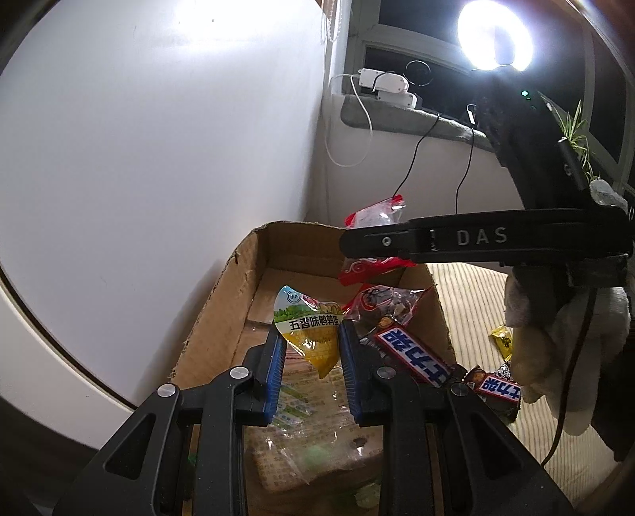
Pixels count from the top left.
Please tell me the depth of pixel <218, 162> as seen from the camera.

Roughly 184 millimeters

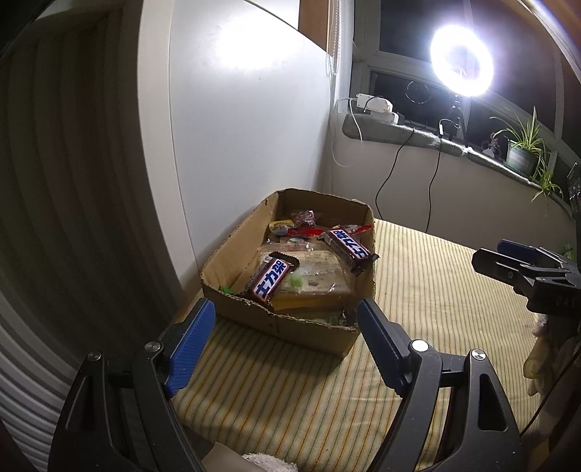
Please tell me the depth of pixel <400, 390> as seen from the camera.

Roughly 56 millimeters

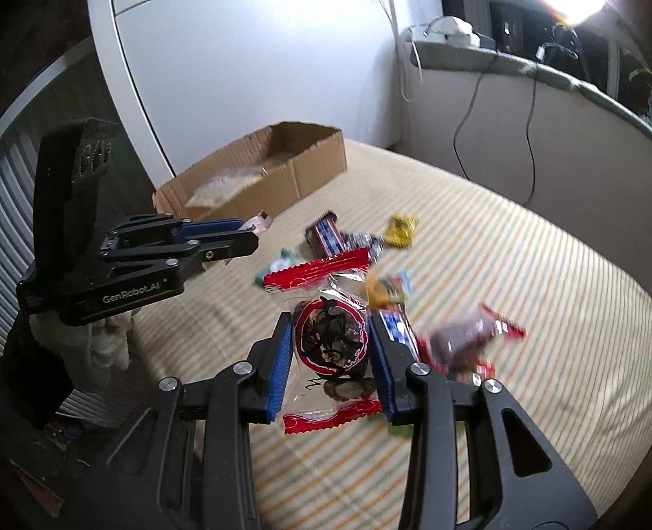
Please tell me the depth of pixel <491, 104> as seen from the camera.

Roughly 391 millimeters

